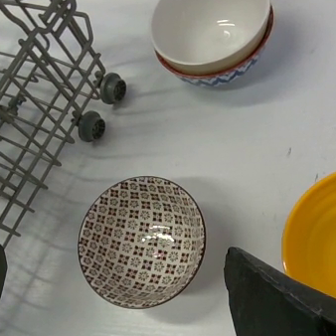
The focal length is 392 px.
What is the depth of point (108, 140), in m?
0.45
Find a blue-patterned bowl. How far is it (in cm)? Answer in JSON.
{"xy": [223, 74], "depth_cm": 36.6}
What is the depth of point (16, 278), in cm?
44.1
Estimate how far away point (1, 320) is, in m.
0.43
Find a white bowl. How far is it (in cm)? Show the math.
Pixel: (210, 19)
Opposite edges: (151, 28), (271, 28)
Size in pixels = 271 - 151 = 120 px
Physical size ≈ 11.5 cm
Distance = focal length · physical size / size in pixels = 392 · 11.5 / 120 = 37.6 cm
